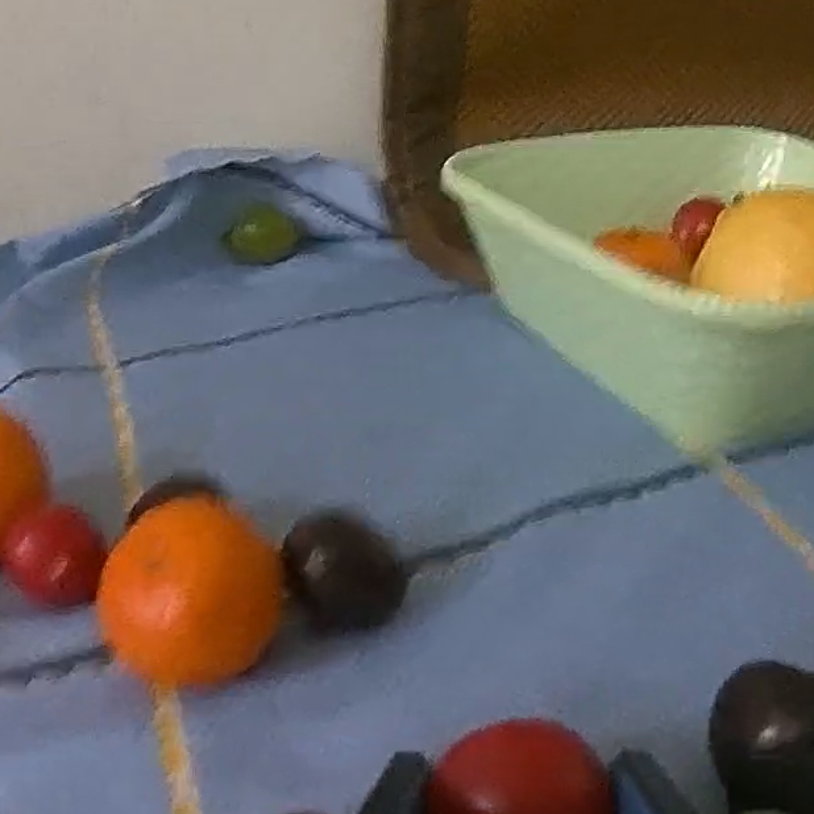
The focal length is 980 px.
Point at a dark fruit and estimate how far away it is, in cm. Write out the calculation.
Location: (343, 573)
Edges: (311, 513), (374, 629)
Size in pixels = √((374 − 311)² + (629 − 513)²) = 132 px
Real size ≈ 2.8 cm
Depth = focal length × real size ÷ size in pixels = 980 × 2.8 ÷ 132 = 20.8 cm
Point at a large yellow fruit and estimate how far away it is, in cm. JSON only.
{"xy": [794, 250], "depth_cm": 25.9}
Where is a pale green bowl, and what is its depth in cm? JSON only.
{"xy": [775, 349], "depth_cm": 25.0}
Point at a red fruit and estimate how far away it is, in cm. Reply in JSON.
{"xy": [520, 810], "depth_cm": 13.7}
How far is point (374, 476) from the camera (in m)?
0.264
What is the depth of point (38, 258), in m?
0.392
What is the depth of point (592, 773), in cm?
14.3
